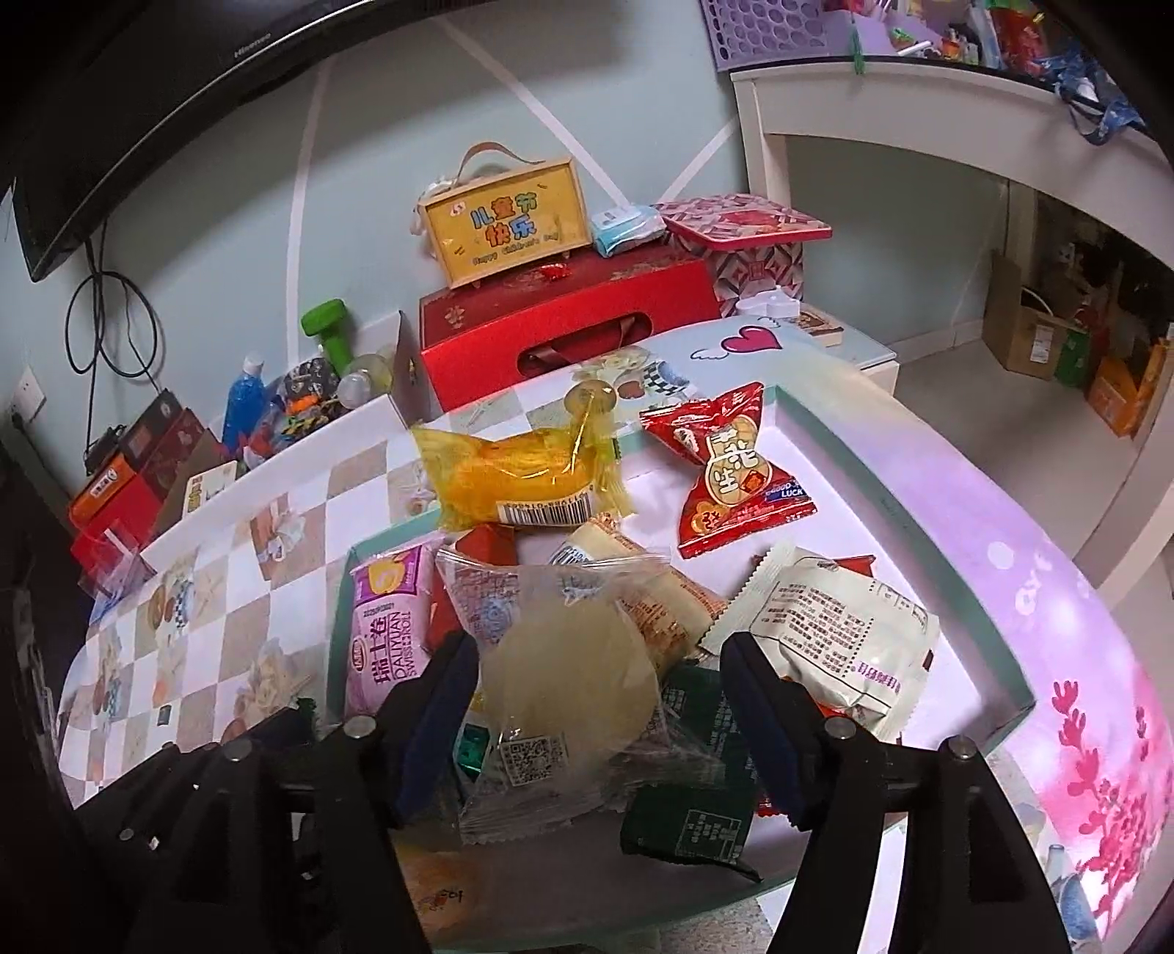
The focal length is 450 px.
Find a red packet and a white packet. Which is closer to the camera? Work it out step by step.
Red packet: pixel (743, 494), depth: about 21.0 cm
White packet: pixel (837, 630), depth: about 14.7 cm
Compare the depths: 14.7 < 21.0
Answer: white packet
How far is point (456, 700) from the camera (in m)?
0.095
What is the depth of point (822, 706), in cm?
13.9
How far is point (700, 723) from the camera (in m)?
0.138
